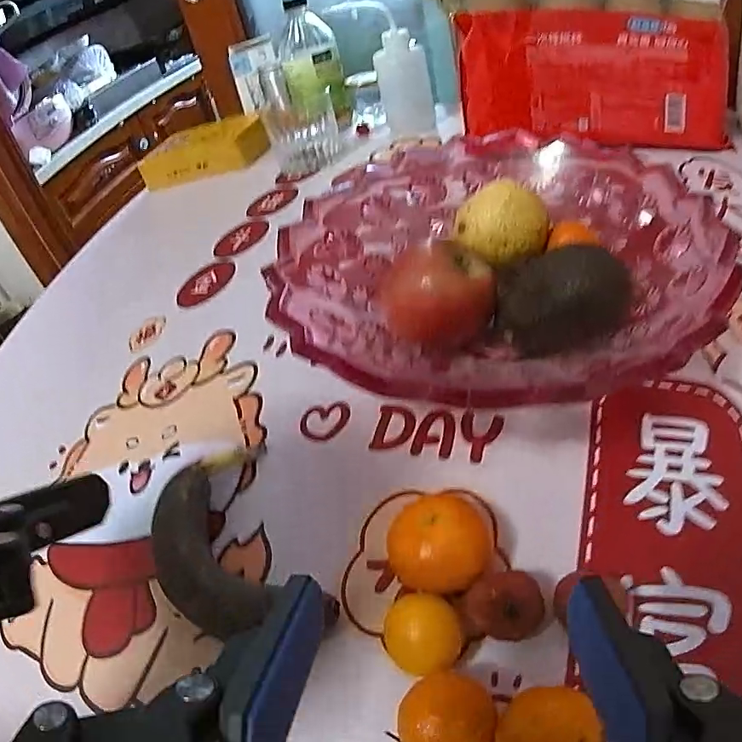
With the origin at the apple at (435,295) and x increasing to the right in the image, is the avocado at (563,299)'s x coordinate positive or negative? positive
From the viewpoint of someone looking back toward the camera, is the avocado right of the apple? no
If you covered the right half of this photo with your hand, would most of the yellow tissue box at (222,145) still be visible? yes
